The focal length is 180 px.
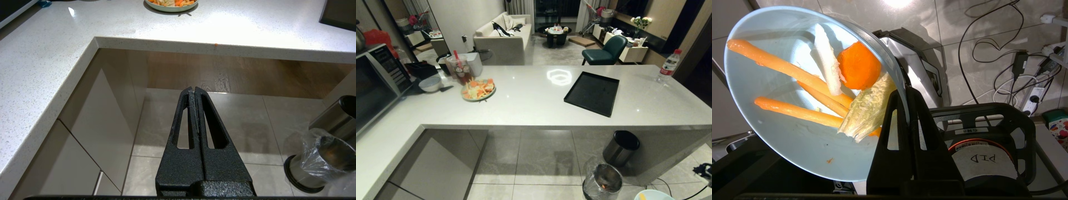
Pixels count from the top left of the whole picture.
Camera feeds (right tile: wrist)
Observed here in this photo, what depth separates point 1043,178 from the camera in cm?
83.2

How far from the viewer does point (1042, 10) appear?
0.824 m

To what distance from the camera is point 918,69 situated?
33.31 inches

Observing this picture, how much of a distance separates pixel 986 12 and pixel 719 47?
50.23 inches

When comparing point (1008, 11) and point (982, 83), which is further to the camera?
point (982, 83)

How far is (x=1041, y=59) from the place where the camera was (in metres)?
0.934

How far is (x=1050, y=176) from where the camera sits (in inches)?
33.11

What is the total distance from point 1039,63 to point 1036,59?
0.031 metres

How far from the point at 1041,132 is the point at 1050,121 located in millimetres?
87

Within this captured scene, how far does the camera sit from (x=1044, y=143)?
968 mm

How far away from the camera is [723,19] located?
844 mm

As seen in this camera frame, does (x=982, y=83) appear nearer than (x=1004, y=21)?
No

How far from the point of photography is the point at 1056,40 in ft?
2.873

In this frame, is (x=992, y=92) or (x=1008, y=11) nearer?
(x=1008, y=11)

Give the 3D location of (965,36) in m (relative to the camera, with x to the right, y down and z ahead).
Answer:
(0.392, -0.344, 0.939)

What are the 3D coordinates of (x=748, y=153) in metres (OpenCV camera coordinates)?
(-0.262, 0.097, 0.322)

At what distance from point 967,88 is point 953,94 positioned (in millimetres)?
91

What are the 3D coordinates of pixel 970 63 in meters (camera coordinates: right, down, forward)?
(0.445, -0.211, 1.009)

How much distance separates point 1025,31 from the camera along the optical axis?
87.8 cm

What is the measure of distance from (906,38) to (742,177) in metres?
0.928

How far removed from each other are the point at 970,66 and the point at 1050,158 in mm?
618
